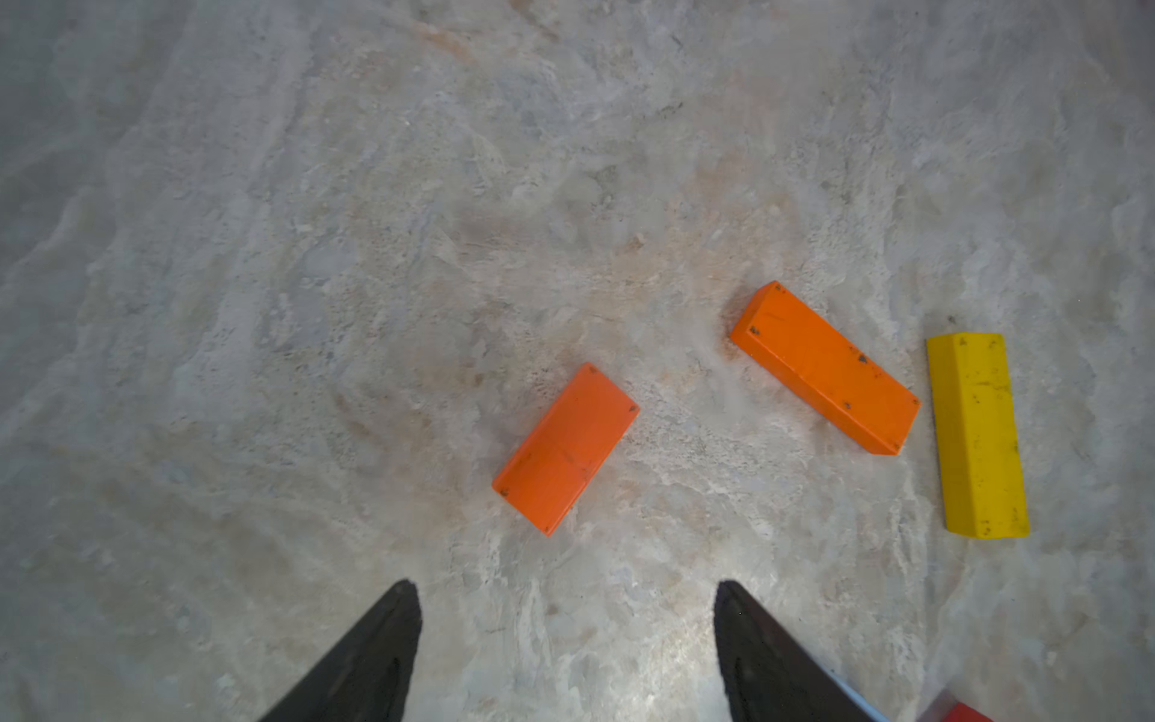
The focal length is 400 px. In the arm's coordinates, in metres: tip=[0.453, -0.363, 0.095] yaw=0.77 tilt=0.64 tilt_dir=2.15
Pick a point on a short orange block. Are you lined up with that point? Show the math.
Short orange block: pixel (566, 448)
Where the gripper would land if lowered vertically: (547, 534)
Gap right in the image ≈ 0.007 m
Gap up in the image ≈ 0.031 m
Image right, in the arm's axes = (cos(yaw), sin(yaw)) = (cos(0.77), sin(0.77)) = (0.718, 0.696)
Image up, in the arm's axes = (-sin(yaw), cos(yaw)) = (-0.696, 0.718)
Move = gap right × image right + gap up × image up = 0.007 × (0.718, 0.696) + 0.031 × (-0.696, 0.718) = (-0.017, 0.027) m
New position = tip + move = (0.453, -0.363) + (-0.017, 0.027) = (0.436, -0.336) m
Distance to move = √((-0.017)² + 0.027²) = 0.032 m
Lined up (within 0.02 m)? 0.032 ≥ 0.02, so no
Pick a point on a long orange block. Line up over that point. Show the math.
Long orange block: pixel (825, 369)
Where the gripper would land if lowered vertically: (547, 534)
Gap right in the image ≈ 0.128 m
Gap up in the image ≈ 0.063 m
Image right, in the arm's axes = (cos(yaw), sin(yaw)) = (cos(0.77), sin(0.77)) = (0.718, 0.696)
Image up, in the arm's axes = (-sin(yaw), cos(yaw)) = (-0.696, 0.718)
Move = gap right × image right + gap up × image up = 0.128 × (0.718, 0.696) + 0.063 × (-0.696, 0.718) = (0.048, 0.134) m
New position = tip + move = (0.453, -0.363) + (0.048, 0.134) = (0.501, -0.229) m
Distance to move = √(0.048² + 0.134²) = 0.142 m
Lined up to begin with (within 0.02 m)? 0.142 ≥ 0.02, so no
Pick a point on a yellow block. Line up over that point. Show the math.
Yellow block: pixel (978, 438)
Where the gripper would land if lowered vertically: (547, 534)
Gap right in the image ≈ 0.208 m
Gap up in the image ≈ 0.034 m
Image right, in the arm's axes = (cos(yaw), sin(yaw)) = (cos(0.77), sin(0.77)) = (0.718, 0.696)
Image up, in the arm's axes = (-sin(yaw), cos(yaw)) = (-0.696, 0.718)
Move = gap right × image right + gap up × image up = 0.208 × (0.718, 0.696) + 0.034 × (-0.696, 0.718) = (0.126, 0.169) m
New position = tip + move = (0.453, -0.363) + (0.126, 0.169) = (0.579, -0.194) m
Distance to move = √(0.126² + 0.169²) = 0.211 m
Lined up to begin with (within 0.02 m)? 0.211 ≥ 0.02, so no
